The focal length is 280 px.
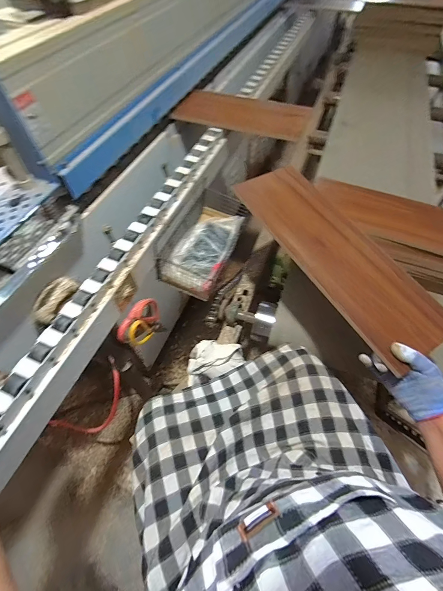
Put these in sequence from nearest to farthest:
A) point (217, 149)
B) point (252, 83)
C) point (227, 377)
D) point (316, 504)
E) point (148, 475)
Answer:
1. point (316, 504)
2. point (148, 475)
3. point (227, 377)
4. point (217, 149)
5. point (252, 83)

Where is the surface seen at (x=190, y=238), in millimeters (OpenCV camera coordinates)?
(-80, -149, 730)

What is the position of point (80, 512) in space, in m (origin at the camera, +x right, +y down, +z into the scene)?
(-0.519, 0.796, 1.032)

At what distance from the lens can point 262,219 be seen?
560 mm

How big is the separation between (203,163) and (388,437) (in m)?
1.29

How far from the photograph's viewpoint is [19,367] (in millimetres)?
396

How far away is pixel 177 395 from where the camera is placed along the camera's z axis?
63.5 cm

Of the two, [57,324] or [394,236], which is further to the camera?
[394,236]

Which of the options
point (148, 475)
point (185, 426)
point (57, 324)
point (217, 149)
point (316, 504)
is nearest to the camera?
point (316, 504)

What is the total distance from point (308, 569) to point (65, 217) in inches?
24.70

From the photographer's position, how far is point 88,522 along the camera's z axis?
102.1 cm

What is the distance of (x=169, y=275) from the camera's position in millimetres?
641

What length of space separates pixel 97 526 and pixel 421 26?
290.4cm

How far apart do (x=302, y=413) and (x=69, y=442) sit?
3.443 ft

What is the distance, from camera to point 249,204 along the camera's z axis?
576 millimetres

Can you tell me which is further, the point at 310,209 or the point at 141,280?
the point at 141,280

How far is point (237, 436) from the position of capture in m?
0.54

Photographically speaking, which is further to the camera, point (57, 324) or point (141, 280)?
point (141, 280)

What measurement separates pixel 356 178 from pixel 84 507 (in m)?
1.59

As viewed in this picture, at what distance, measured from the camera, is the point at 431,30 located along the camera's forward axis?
156.2 centimetres

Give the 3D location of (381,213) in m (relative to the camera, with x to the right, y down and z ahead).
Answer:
(0.406, -0.208, 0.713)

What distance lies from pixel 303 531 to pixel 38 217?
0.65m

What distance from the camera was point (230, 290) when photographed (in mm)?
812
